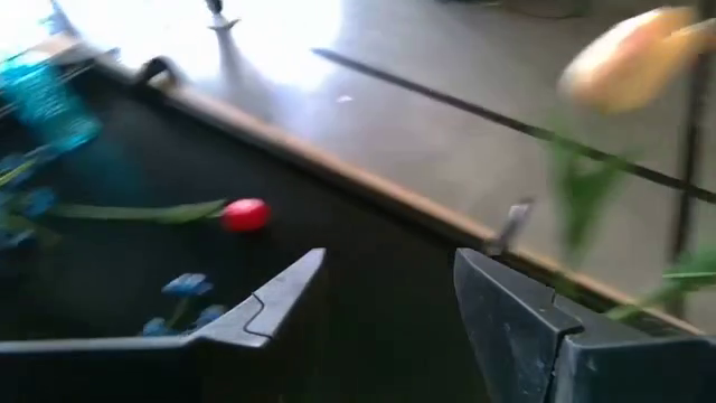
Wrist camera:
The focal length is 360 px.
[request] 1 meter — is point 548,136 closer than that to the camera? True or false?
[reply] false
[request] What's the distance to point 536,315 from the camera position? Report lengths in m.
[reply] about 0.07 meters
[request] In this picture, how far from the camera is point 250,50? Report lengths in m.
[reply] about 2.24 meters
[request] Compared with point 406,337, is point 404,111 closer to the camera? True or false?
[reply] false
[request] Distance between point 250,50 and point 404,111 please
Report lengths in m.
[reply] about 1.07 meters
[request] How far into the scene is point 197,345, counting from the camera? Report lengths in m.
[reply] about 0.04 meters
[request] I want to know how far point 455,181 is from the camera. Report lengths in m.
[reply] about 1.65 meters
